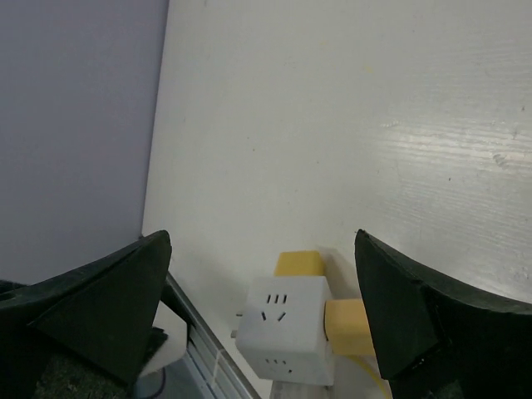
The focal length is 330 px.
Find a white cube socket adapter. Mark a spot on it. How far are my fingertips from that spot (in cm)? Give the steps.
Where the fingertips would meet: pixel (260, 238), depth ≈ 14.9 cm
White cube socket adapter: pixel (281, 340), depth ≈ 21.3 cm
Ahead = object depth - fingertip depth = 21.3 - 14.9 = 6.4 cm
Right of the fingertips ≈ 1.1 cm
Down from the fingertips ≈ 7.5 cm
Total distance = √(ahead² + right² + down²) = √(6.4² + 1.1² + 7.5²) = 9.9 cm
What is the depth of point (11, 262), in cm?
72.0
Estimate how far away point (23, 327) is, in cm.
6.4
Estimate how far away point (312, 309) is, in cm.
22.4
